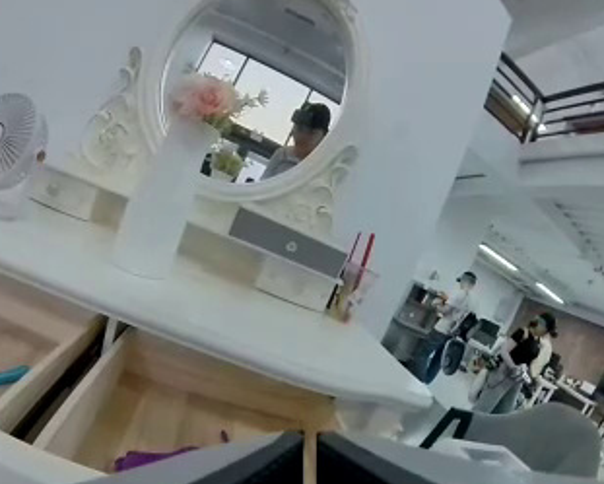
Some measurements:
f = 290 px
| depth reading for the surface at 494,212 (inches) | 149.8 |
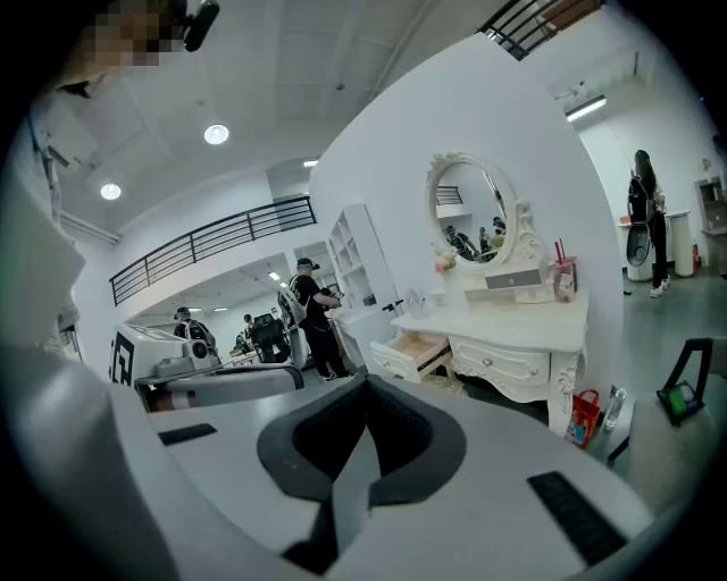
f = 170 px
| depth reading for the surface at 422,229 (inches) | 45.8 |
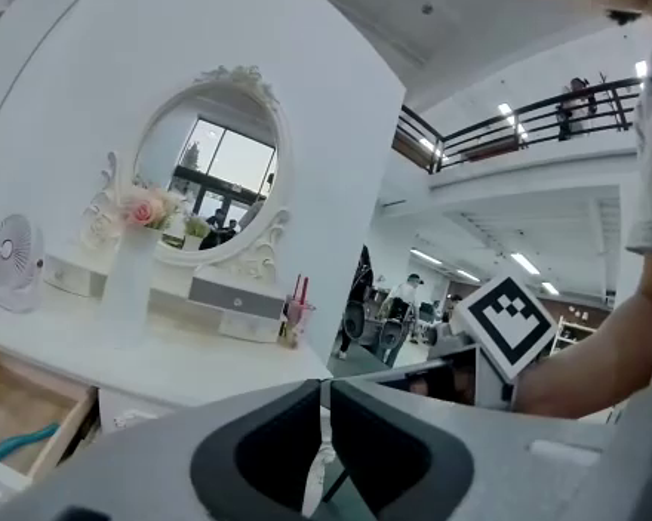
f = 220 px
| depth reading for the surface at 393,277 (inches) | 163.8 |
